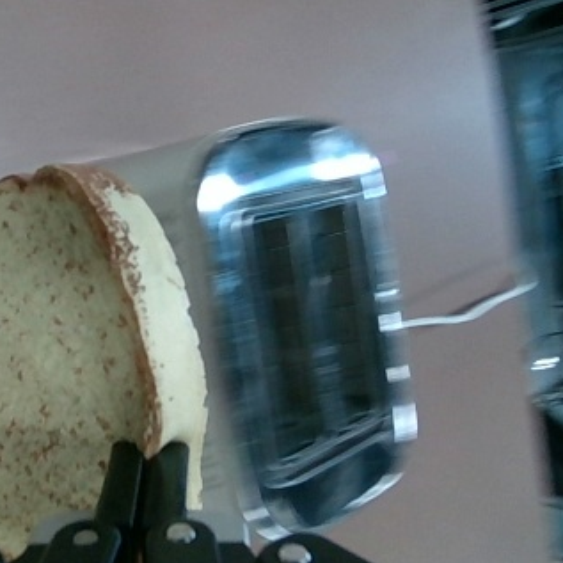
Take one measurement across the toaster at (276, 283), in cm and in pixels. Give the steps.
Actual size ≈ 24.7 cm
Opposite edges: (230, 129), (345, 515)
Size in pixels = √((345 - 230)² + (515 - 129)²) = 403 px
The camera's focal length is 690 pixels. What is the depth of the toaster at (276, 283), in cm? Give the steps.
Depth = focal length · actual size / size in pixels = 690 · 24.7 / 403 = 42.3 cm
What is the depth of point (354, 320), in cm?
44.6
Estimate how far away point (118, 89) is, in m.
0.553
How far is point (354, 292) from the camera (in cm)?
44.7
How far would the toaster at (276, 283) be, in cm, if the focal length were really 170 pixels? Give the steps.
Depth = focal length · actual size / size in pixels = 170 · 24.7 / 403 = 10.4 cm
